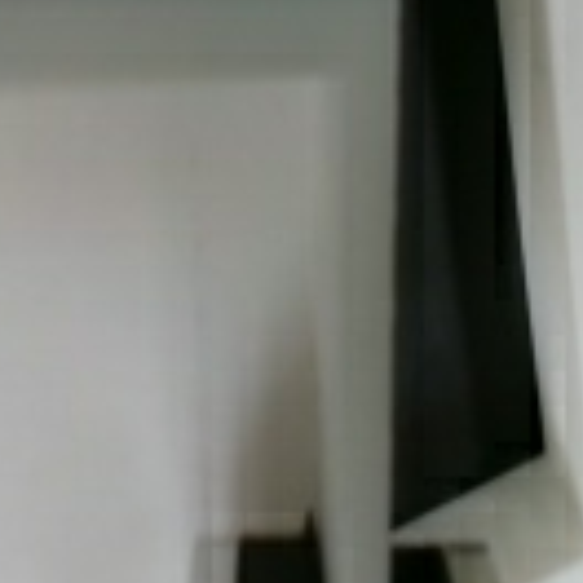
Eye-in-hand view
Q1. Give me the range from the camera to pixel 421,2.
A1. Roughly 0.174 m

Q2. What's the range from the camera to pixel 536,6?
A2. Roughly 0.155 m

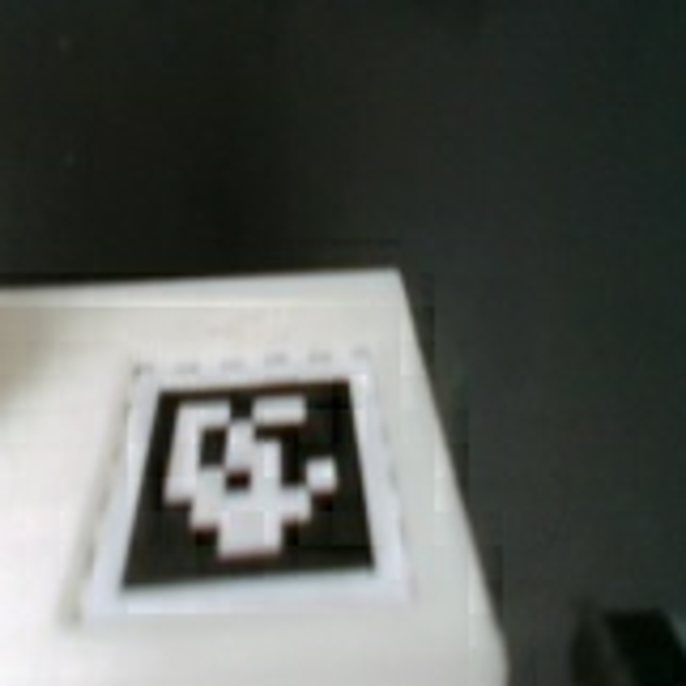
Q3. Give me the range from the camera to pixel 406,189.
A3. Roughly 0.135 m

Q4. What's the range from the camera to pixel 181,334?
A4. Roughly 0.065 m

